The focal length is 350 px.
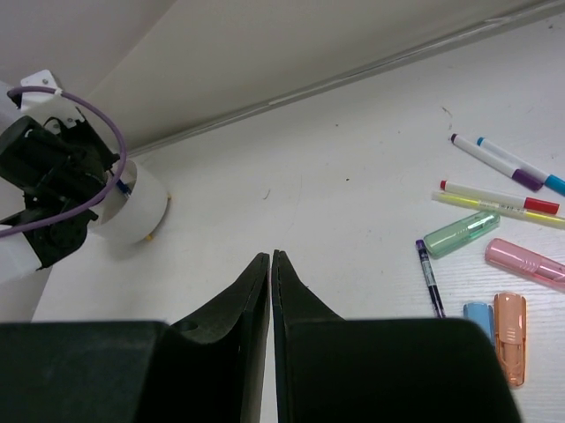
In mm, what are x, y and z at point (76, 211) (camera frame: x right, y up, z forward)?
(-242, 2, 403)

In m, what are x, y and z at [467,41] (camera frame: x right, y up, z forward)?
(0.283, 0.267, 0.533)

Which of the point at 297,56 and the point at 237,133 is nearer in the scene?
the point at 297,56

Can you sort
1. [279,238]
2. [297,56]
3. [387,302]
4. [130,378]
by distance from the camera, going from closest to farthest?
1. [130,378]
2. [387,302]
3. [279,238]
4. [297,56]

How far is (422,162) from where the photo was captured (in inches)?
18.50

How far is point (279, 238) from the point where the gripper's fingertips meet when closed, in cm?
37.3

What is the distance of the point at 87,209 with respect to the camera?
0.429 m

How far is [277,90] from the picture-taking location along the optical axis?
0.692 m

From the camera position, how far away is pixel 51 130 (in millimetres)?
449

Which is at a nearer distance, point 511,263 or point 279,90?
point 511,263

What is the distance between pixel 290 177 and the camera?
0.568 meters

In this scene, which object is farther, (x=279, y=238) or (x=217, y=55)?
(x=217, y=55)

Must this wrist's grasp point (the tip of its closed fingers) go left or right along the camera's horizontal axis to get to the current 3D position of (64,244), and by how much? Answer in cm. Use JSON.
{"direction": "left", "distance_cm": 25.3}

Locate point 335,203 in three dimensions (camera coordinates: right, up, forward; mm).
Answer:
(74, 16, 504)

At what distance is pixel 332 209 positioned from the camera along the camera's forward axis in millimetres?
502

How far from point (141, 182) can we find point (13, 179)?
0.753ft

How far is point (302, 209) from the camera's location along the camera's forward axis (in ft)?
1.729

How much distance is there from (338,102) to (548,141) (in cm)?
30.9

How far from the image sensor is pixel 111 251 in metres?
0.700

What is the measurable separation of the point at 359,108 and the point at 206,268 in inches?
14.15

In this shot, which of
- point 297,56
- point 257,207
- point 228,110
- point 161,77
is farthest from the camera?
point 228,110

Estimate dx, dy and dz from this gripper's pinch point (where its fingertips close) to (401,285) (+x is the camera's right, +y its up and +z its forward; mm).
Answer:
(143, -65, 260)

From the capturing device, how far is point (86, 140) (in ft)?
1.606

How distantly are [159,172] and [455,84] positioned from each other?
58.4 centimetres

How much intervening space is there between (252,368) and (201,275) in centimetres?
51.8

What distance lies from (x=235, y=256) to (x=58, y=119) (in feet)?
0.998

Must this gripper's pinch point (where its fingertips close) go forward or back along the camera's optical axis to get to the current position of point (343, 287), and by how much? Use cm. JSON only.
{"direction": "forward", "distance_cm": 29.1}
